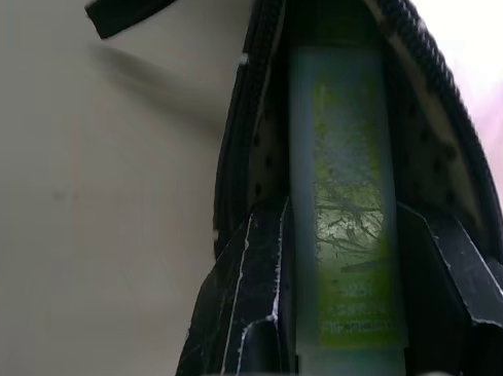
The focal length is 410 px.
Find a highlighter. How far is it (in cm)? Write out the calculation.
Pixel: (346, 225)
Edges: (294, 215), (394, 212)
Apparent size = sqrt((394 - 294)**2 + (215 - 212)**2) = 100 px
Physical size ~ 2.1 cm
Depth = focal length * physical size / apparent size = 410 * 2.1 / 100 = 8.6 cm
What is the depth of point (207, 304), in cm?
6.0
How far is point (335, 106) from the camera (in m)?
0.093
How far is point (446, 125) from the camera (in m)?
0.081
